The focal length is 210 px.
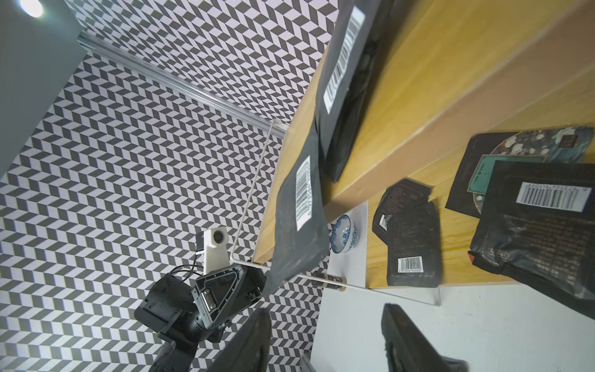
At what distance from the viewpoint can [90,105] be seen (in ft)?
1.95

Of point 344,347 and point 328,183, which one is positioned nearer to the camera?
point 328,183

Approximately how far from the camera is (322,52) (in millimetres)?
500

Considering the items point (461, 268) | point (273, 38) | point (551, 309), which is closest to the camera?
point (461, 268)

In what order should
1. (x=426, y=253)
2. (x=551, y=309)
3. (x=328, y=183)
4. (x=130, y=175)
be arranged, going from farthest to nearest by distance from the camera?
(x=130, y=175) → (x=551, y=309) → (x=426, y=253) → (x=328, y=183)

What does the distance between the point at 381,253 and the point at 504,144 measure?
170mm

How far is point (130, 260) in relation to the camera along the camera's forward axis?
1.919 ft

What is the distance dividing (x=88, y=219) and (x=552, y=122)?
88.8 centimetres

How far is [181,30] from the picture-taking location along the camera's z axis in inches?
20.95

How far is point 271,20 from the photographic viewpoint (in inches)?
18.09

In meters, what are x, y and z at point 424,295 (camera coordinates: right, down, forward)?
(0.209, 0.173, 0.380)

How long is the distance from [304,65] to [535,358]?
0.65 m

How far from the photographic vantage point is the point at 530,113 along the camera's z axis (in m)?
0.17

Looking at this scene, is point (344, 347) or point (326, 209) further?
point (344, 347)

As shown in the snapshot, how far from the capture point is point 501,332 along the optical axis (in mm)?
274

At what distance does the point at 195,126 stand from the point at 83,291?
1.703 feet

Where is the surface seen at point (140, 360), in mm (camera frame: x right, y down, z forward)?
(-463, 422, 561)

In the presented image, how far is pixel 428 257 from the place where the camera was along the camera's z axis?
21.5 cm

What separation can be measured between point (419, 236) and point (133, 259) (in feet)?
2.40

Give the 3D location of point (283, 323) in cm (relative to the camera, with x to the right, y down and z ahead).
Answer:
(-9.3, 42.1, 71.9)

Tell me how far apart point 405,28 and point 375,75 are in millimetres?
15

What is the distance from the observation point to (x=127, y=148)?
2.030ft
